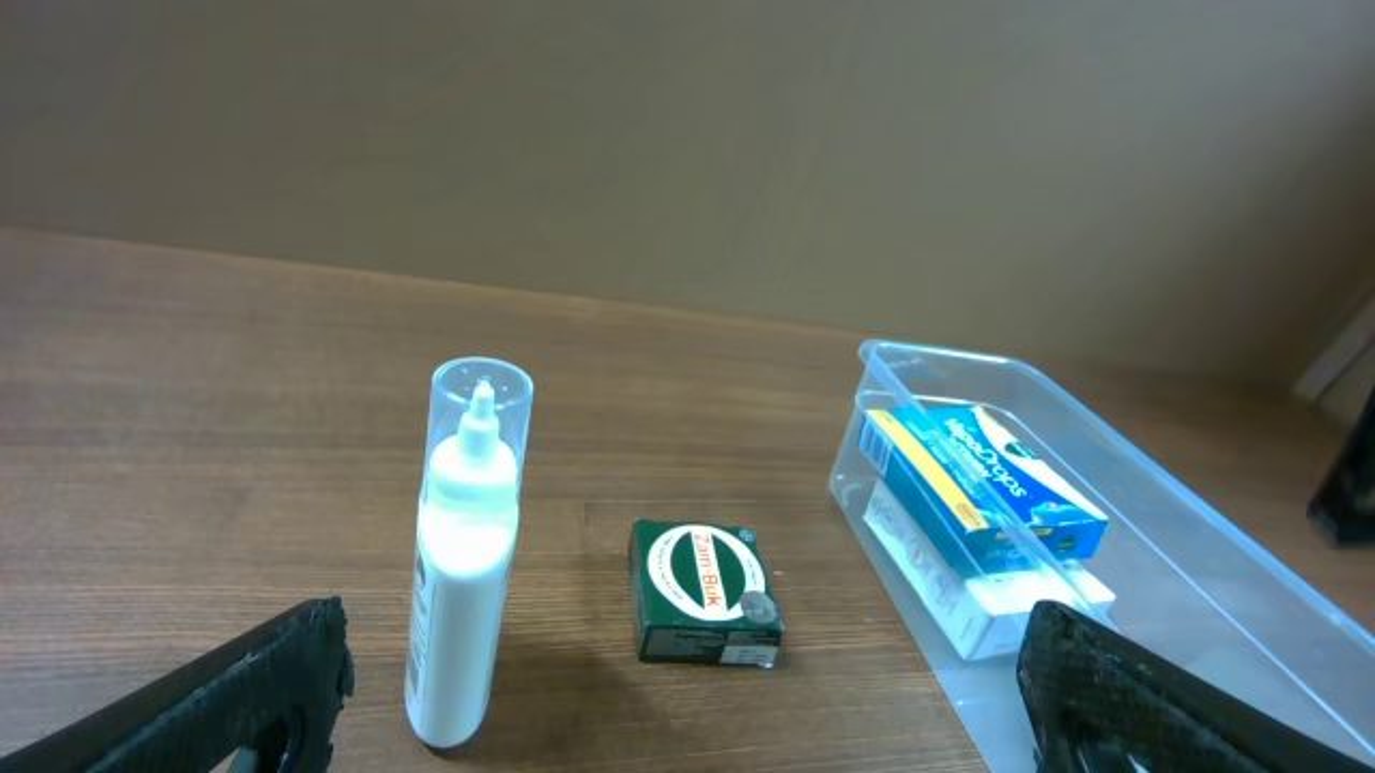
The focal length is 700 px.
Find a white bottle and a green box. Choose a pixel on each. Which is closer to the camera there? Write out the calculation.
White bottle: pixel (480, 389), depth ≈ 20.4 cm
Green box: pixel (710, 621), depth ≈ 30.1 cm
Comparison: 20.4 < 30.1
Closer: white bottle
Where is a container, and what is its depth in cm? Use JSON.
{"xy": [1214, 604], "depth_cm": 32.3}
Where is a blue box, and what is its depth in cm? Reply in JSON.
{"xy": [948, 449], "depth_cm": 37.1}
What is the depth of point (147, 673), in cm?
24.8
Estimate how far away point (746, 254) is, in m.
0.626
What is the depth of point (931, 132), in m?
0.598
